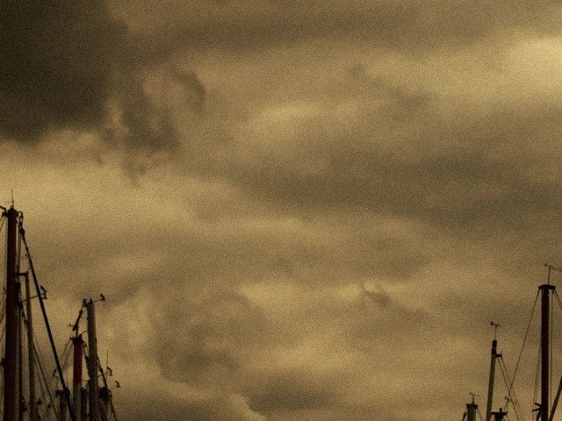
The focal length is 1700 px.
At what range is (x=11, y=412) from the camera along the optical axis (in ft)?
157

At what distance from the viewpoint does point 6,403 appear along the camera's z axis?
48.0 meters

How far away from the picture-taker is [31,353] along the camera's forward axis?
166ft

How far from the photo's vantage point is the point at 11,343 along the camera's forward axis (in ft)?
162
